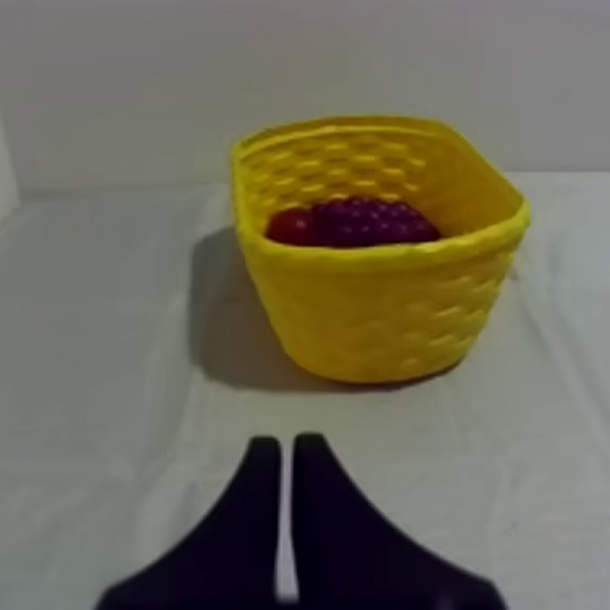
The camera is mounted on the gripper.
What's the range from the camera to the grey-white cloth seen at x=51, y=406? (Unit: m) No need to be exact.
0.44 m.
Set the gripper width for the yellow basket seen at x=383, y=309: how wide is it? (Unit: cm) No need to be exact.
17 cm.
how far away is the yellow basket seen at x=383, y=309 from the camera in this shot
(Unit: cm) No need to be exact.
38 cm.
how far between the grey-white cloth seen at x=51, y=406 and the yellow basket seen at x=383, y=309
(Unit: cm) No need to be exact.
25 cm.
